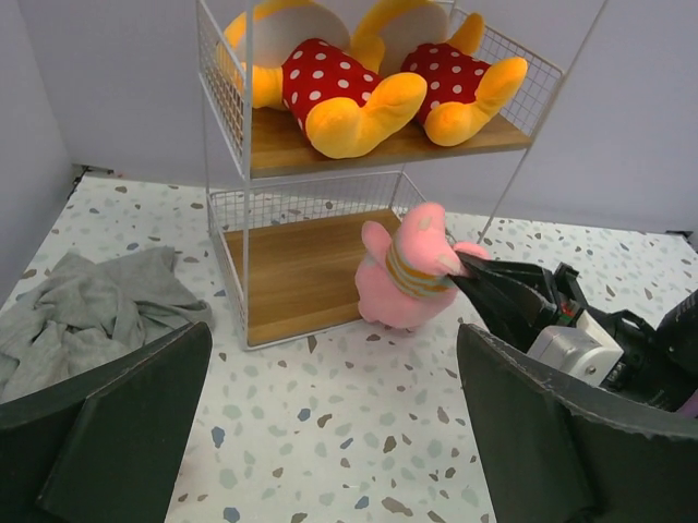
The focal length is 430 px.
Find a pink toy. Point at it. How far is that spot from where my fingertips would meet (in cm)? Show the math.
Where the fingertips would meet: pixel (332, 335), depth ~ 14.8 cm
Pink toy: pixel (406, 288), depth ~ 43.9 cm
Forward = object depth - fingertip depth = 43.9 - 14.8 = 29.1 cm
Right of the fingertips ~ 6.0 cm
Down from the fingertips ~ 0.0 cm
Distance = sqrt(forward**2 + right**2 + down**2) = sqrt(29.1**2 + 6.0**2 + 0.0**2) = 29.7 cm
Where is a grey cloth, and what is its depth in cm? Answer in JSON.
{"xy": [93, 313], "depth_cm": 42.1}
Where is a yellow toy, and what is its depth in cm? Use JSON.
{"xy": [309, 73], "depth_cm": 31.6}
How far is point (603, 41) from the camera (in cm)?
58.7
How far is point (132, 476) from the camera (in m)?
0.10
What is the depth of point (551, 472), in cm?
8.1
